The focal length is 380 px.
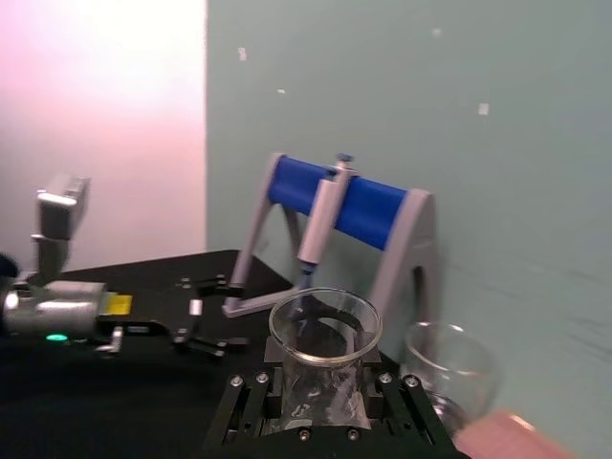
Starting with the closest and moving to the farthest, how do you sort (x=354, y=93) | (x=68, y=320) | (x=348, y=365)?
(x=348, y=365) → (x=68, y=320) → (x=354, y=93)

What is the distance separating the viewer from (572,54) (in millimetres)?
331

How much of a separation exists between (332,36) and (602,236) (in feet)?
1.509

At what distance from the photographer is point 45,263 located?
0.314 m

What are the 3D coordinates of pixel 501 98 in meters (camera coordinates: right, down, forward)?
(0.204, -0.135, 0.386)

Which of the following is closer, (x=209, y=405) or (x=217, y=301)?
(x=209, y=405)

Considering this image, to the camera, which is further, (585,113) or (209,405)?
(209,405)

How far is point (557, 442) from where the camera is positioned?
0.375 m

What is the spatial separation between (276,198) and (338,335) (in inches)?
16.27

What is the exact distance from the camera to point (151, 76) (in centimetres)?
93.7

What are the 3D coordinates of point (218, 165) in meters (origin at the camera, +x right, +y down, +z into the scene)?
(-0.229, -0.172, 1.014)

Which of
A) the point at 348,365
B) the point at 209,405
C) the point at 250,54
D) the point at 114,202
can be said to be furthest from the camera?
the point at 114,202

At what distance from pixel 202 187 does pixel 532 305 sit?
0.910m

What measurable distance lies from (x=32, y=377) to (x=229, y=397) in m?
0.447

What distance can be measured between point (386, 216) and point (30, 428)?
0.431 meters

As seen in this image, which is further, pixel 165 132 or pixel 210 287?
pixel 165 132

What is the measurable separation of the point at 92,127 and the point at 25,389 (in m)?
0.669

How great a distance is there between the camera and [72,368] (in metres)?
0.471

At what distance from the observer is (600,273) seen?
1.089 feet

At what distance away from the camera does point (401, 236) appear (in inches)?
14.91

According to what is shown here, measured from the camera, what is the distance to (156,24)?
2.975ft

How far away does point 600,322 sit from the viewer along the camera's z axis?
0.336m

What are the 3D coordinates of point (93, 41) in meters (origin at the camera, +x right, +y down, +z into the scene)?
(-0.483, -0.432, 0.855)
